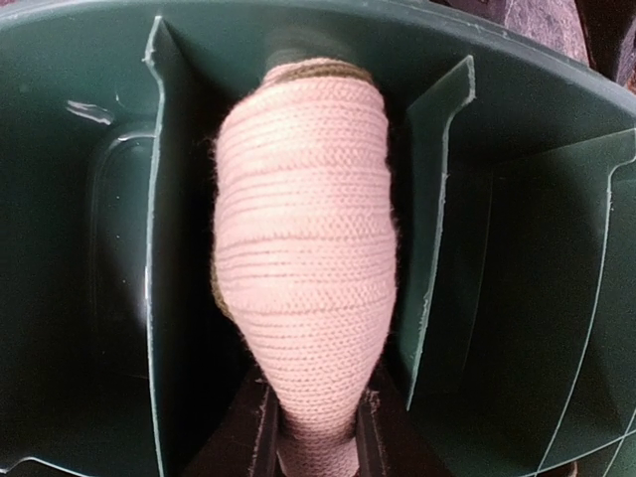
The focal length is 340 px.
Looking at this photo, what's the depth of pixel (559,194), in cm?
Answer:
Approximately 10.7 cm
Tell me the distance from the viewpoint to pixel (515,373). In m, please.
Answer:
Approximately 0.124 m
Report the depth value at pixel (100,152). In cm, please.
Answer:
Approximately 13.3 cm
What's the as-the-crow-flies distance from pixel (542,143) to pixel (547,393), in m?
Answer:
Approximately 0.097 m
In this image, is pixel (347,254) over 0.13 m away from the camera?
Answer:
Nope
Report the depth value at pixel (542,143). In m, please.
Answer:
Approximately 0.106 m
